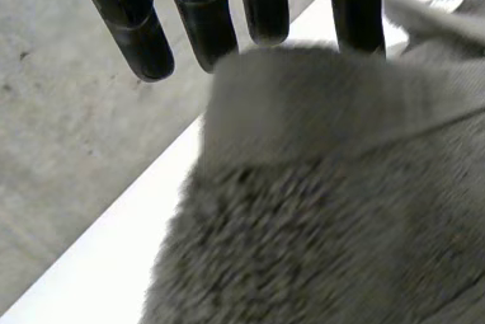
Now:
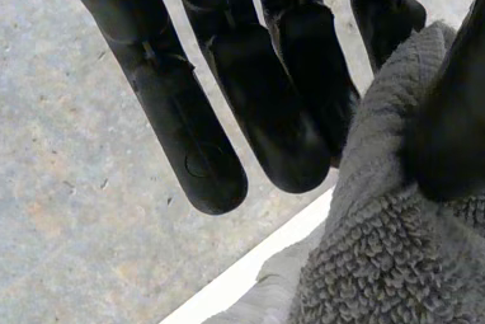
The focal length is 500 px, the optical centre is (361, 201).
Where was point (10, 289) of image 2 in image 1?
out of view
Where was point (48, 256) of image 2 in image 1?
out of view
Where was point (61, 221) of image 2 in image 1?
out of view
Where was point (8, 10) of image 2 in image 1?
out of view
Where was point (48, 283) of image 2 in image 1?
out of view
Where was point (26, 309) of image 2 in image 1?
out of view
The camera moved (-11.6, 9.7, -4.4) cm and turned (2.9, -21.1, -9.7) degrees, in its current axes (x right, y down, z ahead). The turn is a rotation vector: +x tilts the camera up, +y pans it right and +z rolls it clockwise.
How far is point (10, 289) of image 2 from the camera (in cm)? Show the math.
Match in image 1: out of view, so can't triangulate
Depth by eye ≈ 47.5 cm
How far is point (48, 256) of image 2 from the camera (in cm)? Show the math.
Match in image 1: out of view, so can't triangulate
Depth by eye ≈ 48.8 cm
